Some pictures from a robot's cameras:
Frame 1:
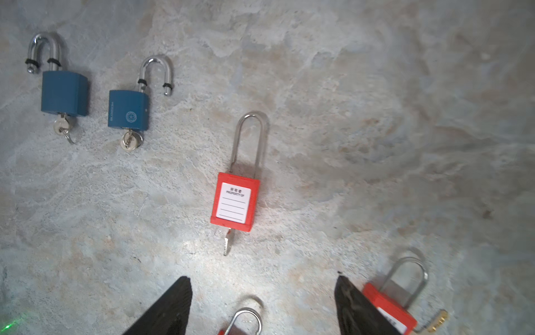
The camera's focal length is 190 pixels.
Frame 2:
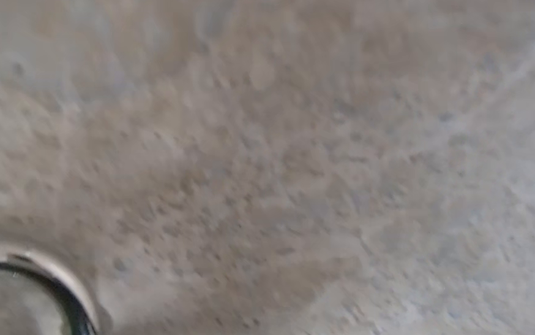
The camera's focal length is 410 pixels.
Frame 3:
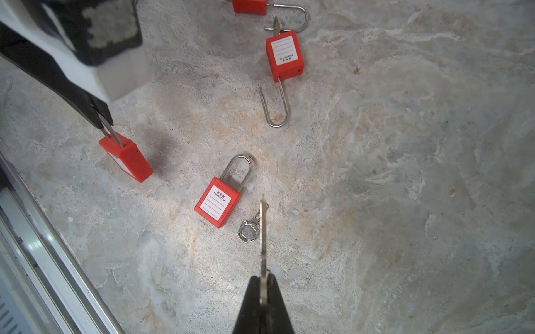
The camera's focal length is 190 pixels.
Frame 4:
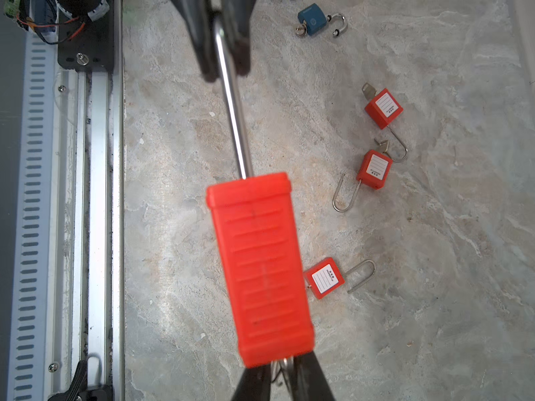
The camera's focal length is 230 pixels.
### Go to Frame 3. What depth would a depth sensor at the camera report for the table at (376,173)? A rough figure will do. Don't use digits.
Two hundred twenty-nine millimetres.

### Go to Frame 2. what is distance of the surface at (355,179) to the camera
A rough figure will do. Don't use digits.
Ninety-four millimetres.

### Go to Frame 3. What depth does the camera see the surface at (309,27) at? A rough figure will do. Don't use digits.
Two hundred fifty-five millimetres.

